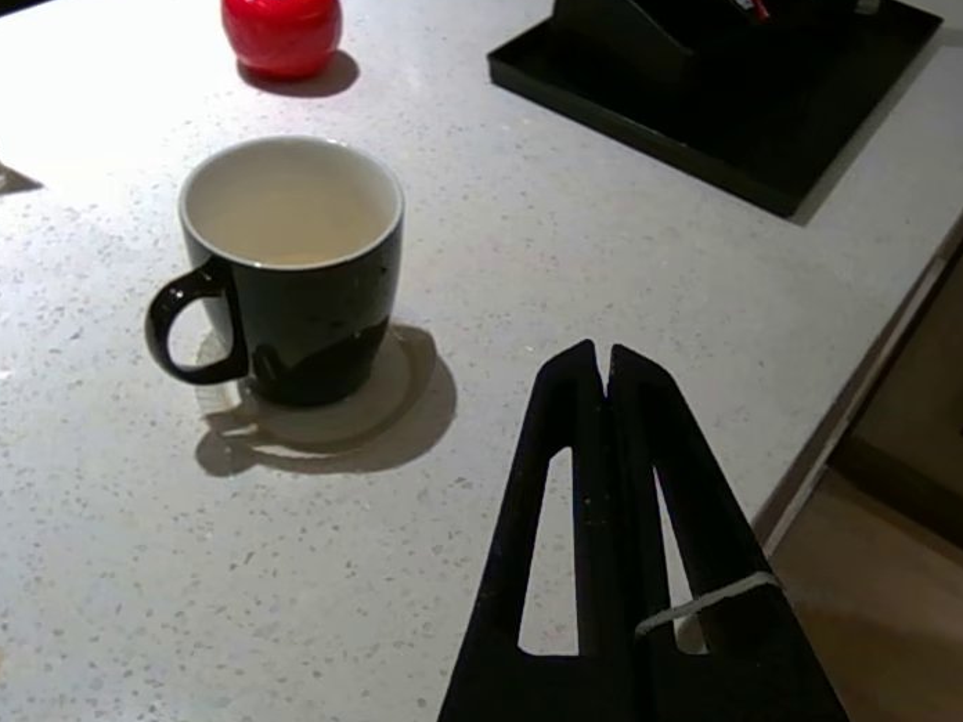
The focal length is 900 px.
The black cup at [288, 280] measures 8.5 cm across.
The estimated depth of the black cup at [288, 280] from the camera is 34.8 cm.
